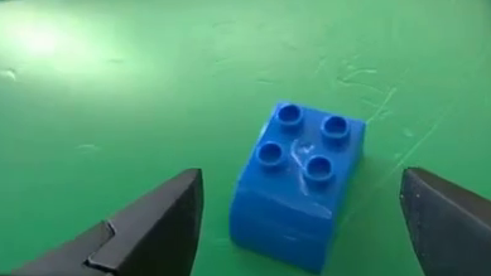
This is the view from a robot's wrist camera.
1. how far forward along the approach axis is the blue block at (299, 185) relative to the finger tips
15 millimeters
